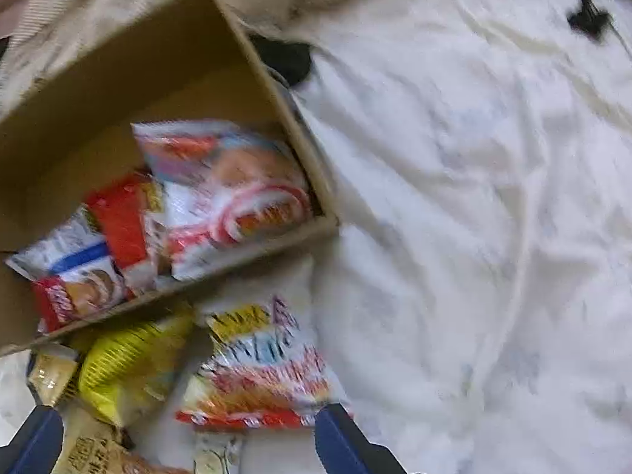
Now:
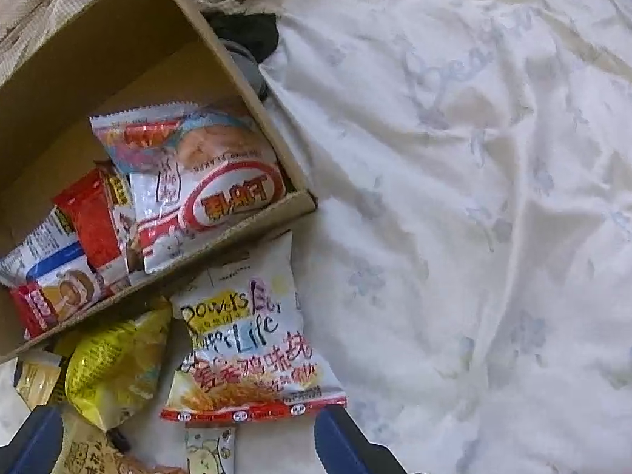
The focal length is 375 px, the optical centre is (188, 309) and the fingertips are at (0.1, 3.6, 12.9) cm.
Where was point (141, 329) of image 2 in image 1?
[164, 332]
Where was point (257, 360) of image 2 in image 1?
[274, 371]
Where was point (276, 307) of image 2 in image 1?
[294, 322]
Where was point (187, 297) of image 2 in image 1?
[210, 305]
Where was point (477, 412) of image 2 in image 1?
[471, 434]
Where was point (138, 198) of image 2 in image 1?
[172, 206]
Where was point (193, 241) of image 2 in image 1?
[222, 253]
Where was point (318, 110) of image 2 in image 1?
[346, 142]
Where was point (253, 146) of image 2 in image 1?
[285, 170]
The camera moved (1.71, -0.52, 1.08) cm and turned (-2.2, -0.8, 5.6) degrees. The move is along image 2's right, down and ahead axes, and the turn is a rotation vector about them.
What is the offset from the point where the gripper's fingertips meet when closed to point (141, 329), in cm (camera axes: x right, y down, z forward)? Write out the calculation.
Same point in image 1: (164, 332)
Lens distortion: small
Without the rotation = (164, 332) rotated by (2.2, 0.8, -5.6) degrees = (171, 320)
Parallax in x = 171 − 141 = 30 px
Pixels from centre = 171 − 188 = -17 px
Depth = (focal length × move right − pixels from centre × move ahead) / parallax = (375 × 1.71 − (-17) × 1.08) / 30 = (641.25 − (-18.36)) / 30 = 659.61 / 30 = 22.0 cm
Right of the camera = (x − centre x) × depth / focal length = (141 − 188) × 22.0 / 375 = -2.8 cm
Down from the camera = (y − centre y) × depth / focal length = (329 − 309) × 22.0 / 375 = 1.2 cm
From the fingertips = (right, down, depth) − fingertips = (-2.8, 1.2, 22.0) − (0.1, 3.6, 12.9) = (-2.9, -2.4, 9.1) cm
Is that point where the fingertips would close? no
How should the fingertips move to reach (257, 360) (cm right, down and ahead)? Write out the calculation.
Same point in image 1: (274, 371)
Lens distortion: small
Without the rotation = (274, 371) rotated by (2.2, 0.8, -5.6) degrees = (284, 348)
Parallax in x = 284 − 257 = 27 px
Pixels from centre = 284 − 188 = 96 px
Depth = (focal length × move right − pixels from centre × move ahead) / parallax = (375 × 1.71 − 96 × 1.08) / 27 = (641.25 − 103.68) / 27 = 537.57 / 27 = 19.9 cm
Right of the camera = (x − centre x) × depth / focal length = (257 − 188) × 19.9 / 375 = 3.7 cm
Down from the camera = (y − centre y) × depth / focal length = (360 − 309) × 19.9 / 375 = 2.7 cm
From the fingertips = (right, down, depth) − fingertips = (3.7, 2.7, 19.9) − (0.1, 3.6, 12.9) = (3.6, -0.9, 7.0) cm
Is that point where the fingertips would close? no
